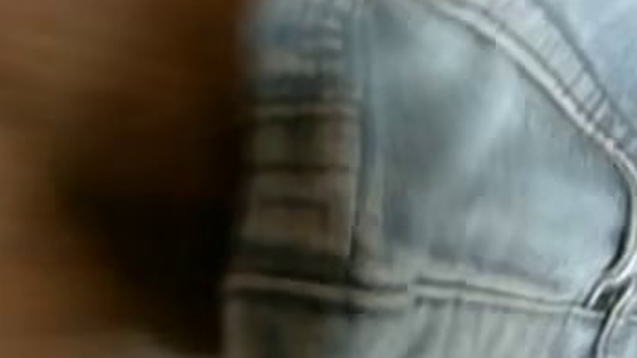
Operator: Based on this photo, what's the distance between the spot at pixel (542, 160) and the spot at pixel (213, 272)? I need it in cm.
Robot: 8.6 centimetres
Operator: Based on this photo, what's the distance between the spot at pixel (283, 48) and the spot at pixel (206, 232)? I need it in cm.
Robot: 3.3 centimetres
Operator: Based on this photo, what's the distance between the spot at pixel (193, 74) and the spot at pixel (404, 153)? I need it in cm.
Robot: 4.7 centimetres
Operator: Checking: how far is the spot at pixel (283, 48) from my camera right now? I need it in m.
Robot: 0.099 metres
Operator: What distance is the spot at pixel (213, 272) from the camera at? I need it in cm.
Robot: 10.4 centimetres
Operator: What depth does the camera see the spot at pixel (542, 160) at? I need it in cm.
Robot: 14.5 centimetres
